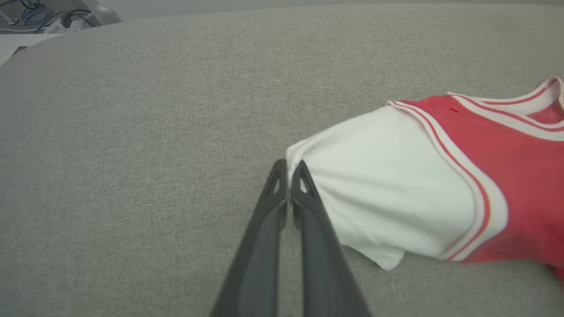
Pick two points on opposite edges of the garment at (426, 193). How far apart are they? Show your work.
Real size ≈ 13.0 cm
Opposite edges: (425, 99), (427, 255)
Size in the image = sqrt((427 - 425)^2 + (255 - 99)^2) = 156 px
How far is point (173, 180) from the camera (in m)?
0.175
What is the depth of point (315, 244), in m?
0.064
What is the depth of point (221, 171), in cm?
17.8
